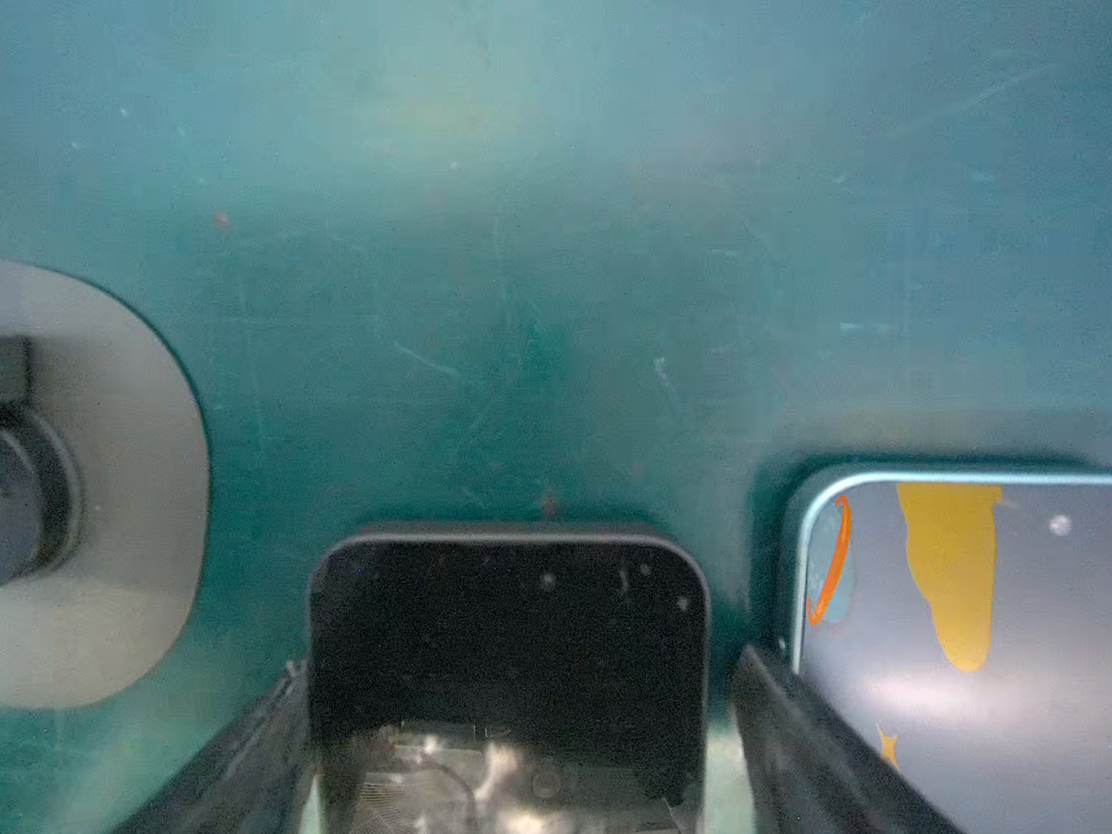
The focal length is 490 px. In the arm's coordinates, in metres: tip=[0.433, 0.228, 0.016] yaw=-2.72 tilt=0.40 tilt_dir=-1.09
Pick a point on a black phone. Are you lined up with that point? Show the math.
Black phone: pixel (510, 649)
Spot straight below the gripper: (516, 676)
Gap right in the image ~ -0.001 m
Gap up in the image ~ 0.009 m
Image right, in the arm's axes = (cos(yaw), sin(yaw)) = (cos(-2.72), sin(-2.72)) = (-0.912, -0.409)
Image up, in the arm's axes = (-sin(yaw), cos(yaw)) = (0.409, -0.912)
Move = gap right * image right + gap up * image up = -0.001 * (-0.912, -0.409) + 0.009 * (0.409, -0.912) = (0.005, -0.008) m
Goal = tip + move = (0.433, 0.228) + (0.005, -0.008) = (0.438, 0.220) m
Distance to move = sqrt(0.005**2 + (-0.008)**2) = 0.009 m
Lined up (within 0.02 m)? 0.009 < 0.02, so yes
